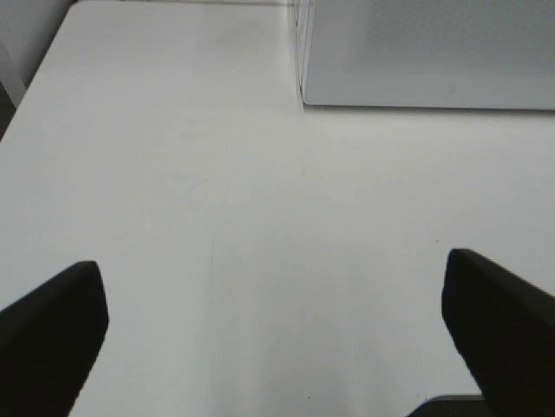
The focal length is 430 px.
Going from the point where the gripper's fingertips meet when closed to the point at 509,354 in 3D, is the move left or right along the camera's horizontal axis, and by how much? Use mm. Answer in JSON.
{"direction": "right", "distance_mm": 51}

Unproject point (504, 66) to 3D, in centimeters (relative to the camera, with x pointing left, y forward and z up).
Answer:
(-26.2, 49.6, 14.1)

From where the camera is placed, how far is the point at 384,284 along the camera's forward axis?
39.6 centimetres

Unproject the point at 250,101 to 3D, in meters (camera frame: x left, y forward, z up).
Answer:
(0.033, 0.552, 0.114)

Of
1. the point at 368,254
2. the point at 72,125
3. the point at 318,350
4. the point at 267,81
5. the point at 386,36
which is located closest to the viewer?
the point at 318,350

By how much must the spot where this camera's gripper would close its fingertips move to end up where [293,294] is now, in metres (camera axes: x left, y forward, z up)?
(-0.016, 0.266, -0.063)

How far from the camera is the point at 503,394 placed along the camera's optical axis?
9.7 centimetres

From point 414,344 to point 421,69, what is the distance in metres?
0.305

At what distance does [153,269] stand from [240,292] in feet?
0.278

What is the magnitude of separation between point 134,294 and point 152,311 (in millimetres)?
23

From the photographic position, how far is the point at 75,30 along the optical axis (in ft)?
2.093

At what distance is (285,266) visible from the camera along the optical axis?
1.327 ft

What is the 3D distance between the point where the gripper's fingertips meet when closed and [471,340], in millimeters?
51

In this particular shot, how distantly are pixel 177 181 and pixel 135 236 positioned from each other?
3.05 inches

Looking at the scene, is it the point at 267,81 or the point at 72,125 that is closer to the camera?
the point at 72,125

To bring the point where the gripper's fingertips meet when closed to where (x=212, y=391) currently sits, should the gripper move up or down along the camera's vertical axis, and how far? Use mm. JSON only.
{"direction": "down", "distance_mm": 124}

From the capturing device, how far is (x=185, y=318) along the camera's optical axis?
36.9 cm

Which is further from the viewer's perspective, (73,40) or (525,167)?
(73,40)

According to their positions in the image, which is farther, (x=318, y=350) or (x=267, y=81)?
(x=267, y=81)

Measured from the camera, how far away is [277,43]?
2.079 ft

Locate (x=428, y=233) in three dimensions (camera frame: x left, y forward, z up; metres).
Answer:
(-0.154, 0.432, -0.044)

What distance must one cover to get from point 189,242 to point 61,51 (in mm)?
377

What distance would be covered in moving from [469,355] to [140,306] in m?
0.318

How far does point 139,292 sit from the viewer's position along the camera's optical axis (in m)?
0.383

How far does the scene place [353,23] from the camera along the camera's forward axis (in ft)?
1.484

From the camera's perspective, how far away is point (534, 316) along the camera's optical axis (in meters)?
0.084

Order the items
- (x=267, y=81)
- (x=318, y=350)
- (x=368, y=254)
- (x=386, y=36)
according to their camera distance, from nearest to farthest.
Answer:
(x=318, y=350)
(x=368, y=254)
(x=386, y=36)
(x=267, y=81)
